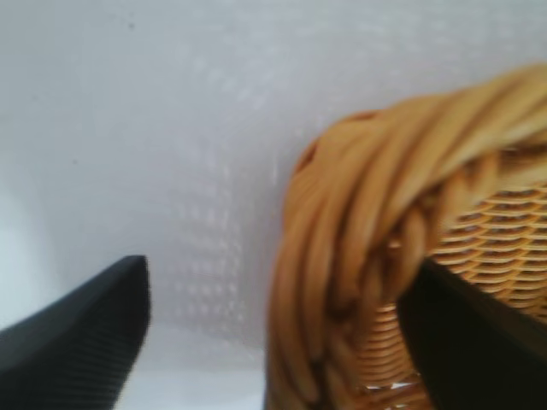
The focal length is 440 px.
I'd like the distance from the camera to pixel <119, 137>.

approx. 14.3cm

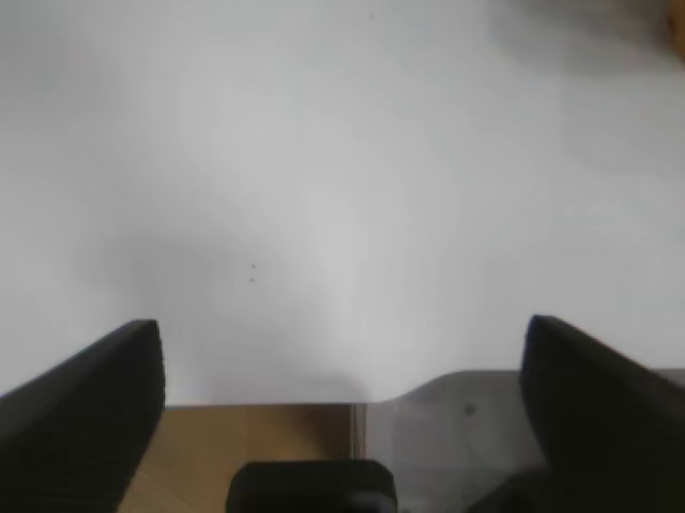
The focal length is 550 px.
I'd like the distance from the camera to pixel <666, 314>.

approx. 34.7cm

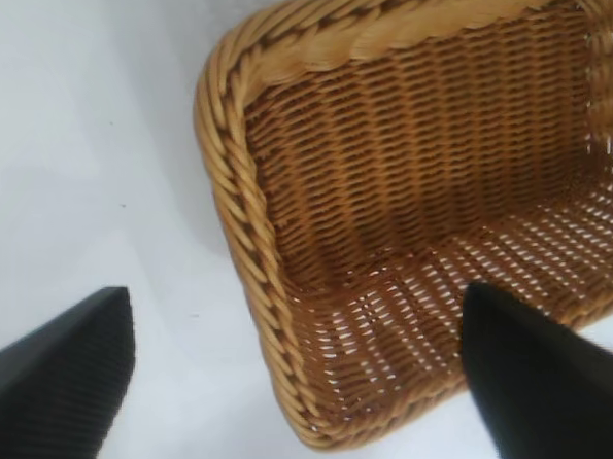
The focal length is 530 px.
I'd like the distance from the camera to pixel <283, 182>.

approx. 27.7cm

